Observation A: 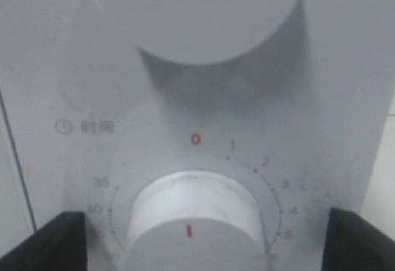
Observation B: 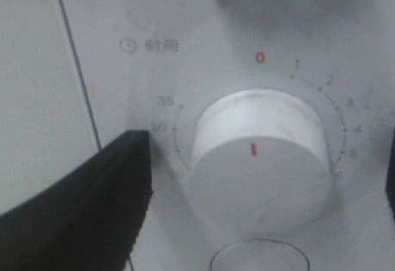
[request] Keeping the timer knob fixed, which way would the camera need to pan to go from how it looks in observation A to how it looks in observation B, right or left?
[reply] Left.
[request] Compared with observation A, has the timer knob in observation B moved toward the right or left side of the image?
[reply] Right.
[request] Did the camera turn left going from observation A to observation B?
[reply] Yes.
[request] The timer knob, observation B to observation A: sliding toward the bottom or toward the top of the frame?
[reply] Toward the bottom.
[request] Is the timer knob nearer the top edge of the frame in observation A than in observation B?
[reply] No.
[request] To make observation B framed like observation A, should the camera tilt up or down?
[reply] Up.
